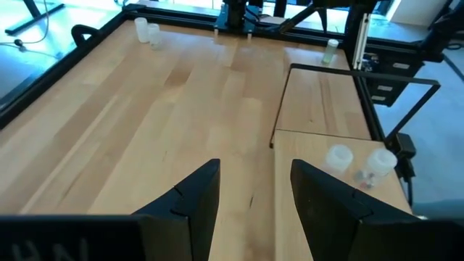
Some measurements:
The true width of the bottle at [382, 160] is 0.032 meters.
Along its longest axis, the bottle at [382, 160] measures 0.069 meters.
